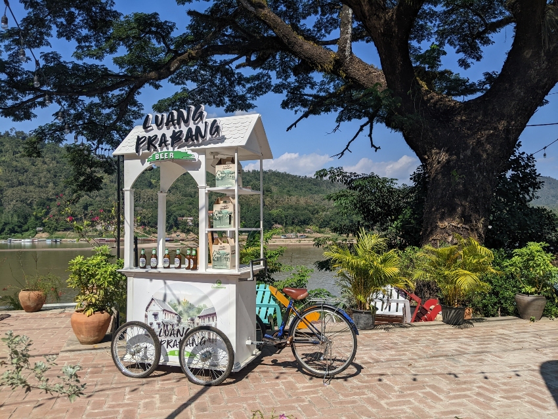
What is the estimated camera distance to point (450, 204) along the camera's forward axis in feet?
27.4

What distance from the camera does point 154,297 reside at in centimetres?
452

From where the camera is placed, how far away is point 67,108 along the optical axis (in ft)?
38.4

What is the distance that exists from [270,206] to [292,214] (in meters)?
5.78

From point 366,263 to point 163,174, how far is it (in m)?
3.28

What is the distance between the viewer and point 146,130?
4.70 metres

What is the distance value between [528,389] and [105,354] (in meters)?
4.68

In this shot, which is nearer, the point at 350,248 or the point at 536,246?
the point at 536,246

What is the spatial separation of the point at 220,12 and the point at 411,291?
8.99 m

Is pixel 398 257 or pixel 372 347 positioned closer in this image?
pixel 372 347

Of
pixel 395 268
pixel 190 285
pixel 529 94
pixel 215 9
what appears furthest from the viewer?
pixel 215 9

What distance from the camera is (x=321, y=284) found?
428 inches

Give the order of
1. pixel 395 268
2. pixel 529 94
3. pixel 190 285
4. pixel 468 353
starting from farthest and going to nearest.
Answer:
pixel 529 94
pixel 395 268
pixel 468 353
pixel 190 285

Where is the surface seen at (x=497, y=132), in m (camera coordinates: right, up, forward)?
(4.39, 1.55, 8.41)

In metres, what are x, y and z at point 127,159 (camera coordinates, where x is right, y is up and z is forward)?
(-1.76, 0.57, 4.84)

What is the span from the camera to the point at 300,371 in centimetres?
452

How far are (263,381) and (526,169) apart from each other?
866 centimetres

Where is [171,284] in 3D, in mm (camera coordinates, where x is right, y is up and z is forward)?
(-1150, -793, 4449)

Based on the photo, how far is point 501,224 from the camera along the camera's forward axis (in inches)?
363

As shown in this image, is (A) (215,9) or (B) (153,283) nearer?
(B) (153,283)

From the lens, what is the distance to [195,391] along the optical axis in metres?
3.97

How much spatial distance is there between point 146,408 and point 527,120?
8.74m

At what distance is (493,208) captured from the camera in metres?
9.34
